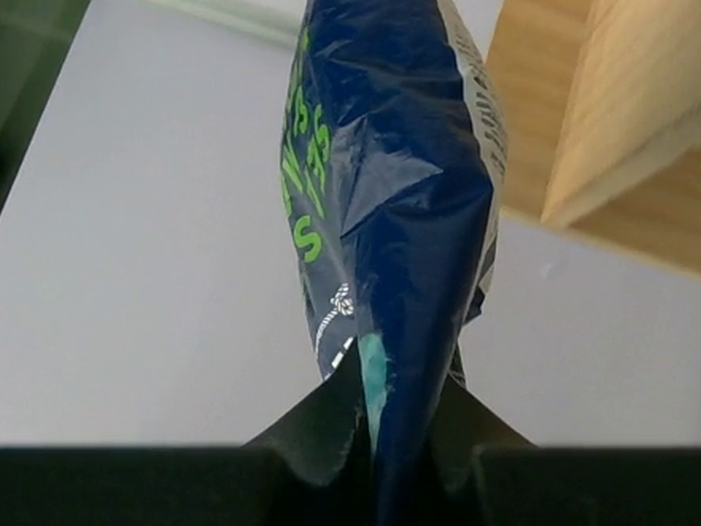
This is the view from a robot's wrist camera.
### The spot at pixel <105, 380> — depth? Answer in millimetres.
Around 720 mm.

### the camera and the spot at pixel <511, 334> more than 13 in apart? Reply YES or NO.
YES.

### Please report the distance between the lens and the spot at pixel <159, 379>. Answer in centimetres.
Around 72.4 cm.

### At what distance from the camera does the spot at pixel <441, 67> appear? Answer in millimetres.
Around 123 mm.

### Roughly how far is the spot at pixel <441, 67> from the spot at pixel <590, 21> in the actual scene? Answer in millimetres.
Around 266 mm.

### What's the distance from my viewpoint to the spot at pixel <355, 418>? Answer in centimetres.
Around 9.2 cm.

